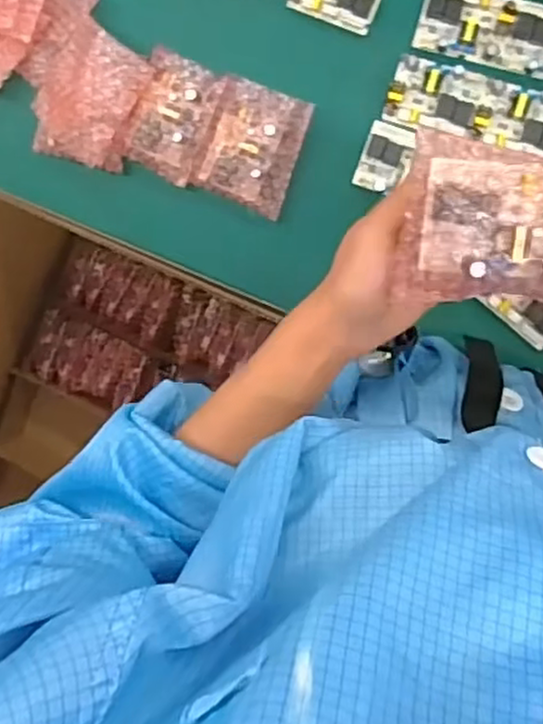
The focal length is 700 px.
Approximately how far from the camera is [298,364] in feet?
1.408

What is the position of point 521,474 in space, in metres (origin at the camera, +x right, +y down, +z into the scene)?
(0.116, 0.050, 0.334)

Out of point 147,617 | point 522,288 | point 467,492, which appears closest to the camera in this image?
point 147,617

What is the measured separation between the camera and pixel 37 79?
26.64 inches

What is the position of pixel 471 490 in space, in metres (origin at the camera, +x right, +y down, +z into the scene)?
(0.086, 0.053, 0.311)

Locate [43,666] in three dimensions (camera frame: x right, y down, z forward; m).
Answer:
(-0.074, 0.096, 0.244)

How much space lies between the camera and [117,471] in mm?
402

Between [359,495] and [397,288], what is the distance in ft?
0.393

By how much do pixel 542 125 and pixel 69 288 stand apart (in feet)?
2.089

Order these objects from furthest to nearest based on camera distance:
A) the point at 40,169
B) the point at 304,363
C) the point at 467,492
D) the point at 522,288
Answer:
the point at 40,169
the point at 304,363
the point at 522,288
the point at 467,492

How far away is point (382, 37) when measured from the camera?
0.628 metres

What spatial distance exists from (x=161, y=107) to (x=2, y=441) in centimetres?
59.7

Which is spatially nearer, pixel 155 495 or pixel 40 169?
pixel 155 495

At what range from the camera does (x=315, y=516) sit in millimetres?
350

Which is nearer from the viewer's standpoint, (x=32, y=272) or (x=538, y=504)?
(x=538, y=504)

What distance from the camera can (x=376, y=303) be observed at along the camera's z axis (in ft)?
1.357

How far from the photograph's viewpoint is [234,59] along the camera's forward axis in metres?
0.674

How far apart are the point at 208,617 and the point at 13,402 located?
2.650ft

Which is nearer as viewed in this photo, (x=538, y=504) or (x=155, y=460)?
(x=538, y=504)

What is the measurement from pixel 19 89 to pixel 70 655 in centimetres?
62.2

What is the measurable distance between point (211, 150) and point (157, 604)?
0.487 m

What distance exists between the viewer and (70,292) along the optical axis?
0.959 metres

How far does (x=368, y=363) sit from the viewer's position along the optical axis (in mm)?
534
